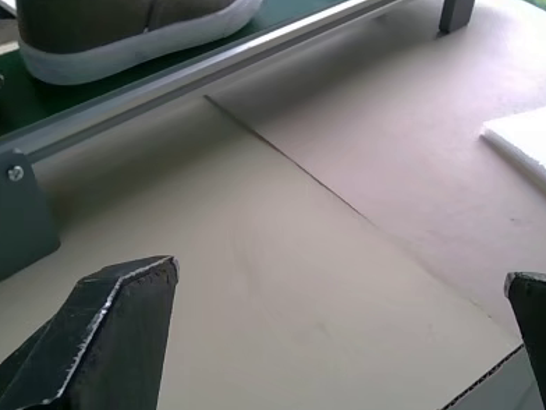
depth reading for the spot at pixel [344, 370] = 251 mm
the spot at pixel [321, 10] distance to camera = 400 mm
camera range to the spot at pixel [401, 62] = 500 mm
closer: the spot at pixel [52, 106] or the spot at pixel [545, 80] = The spot at pixel [52, 106]
the spot at pixel [344, 370] distance from the spot at pixel [321, 10] = 261 mm
distance between the spot at pixel [401, 62] and the spot at pixel [545, 80] = 126 mm
line length the spot at pixel [471, 152] to the spot at pixel [360, 201] = 103 mm
